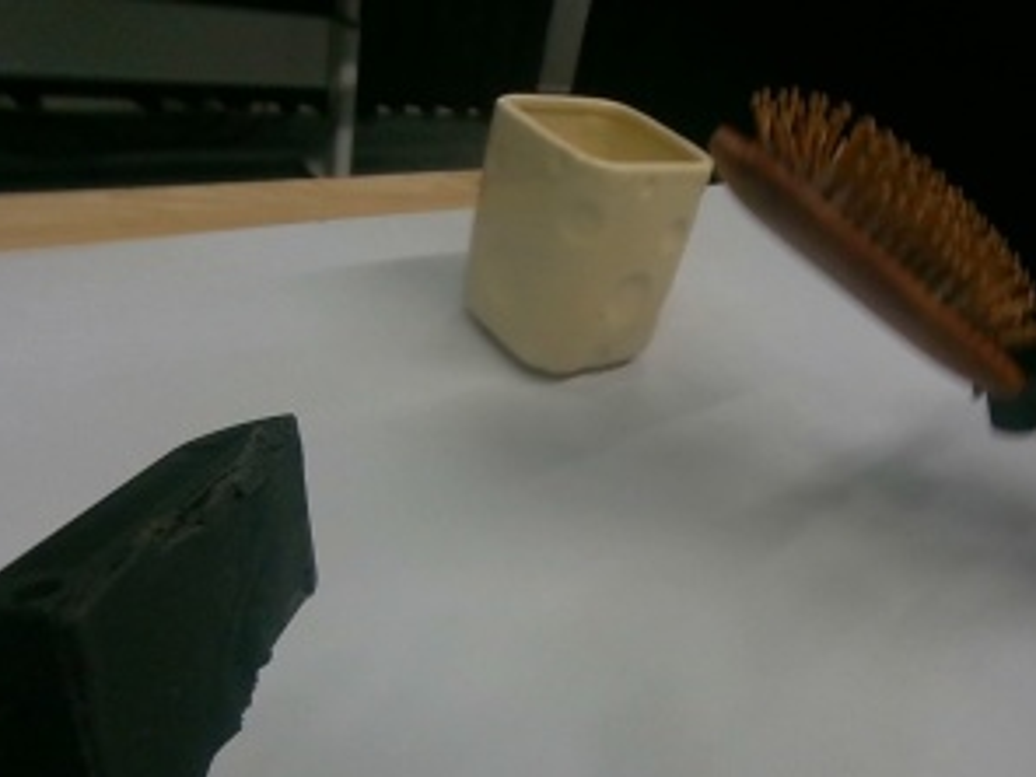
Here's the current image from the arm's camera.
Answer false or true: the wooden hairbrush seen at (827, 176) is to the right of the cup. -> true
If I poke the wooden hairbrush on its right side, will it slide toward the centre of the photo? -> yes
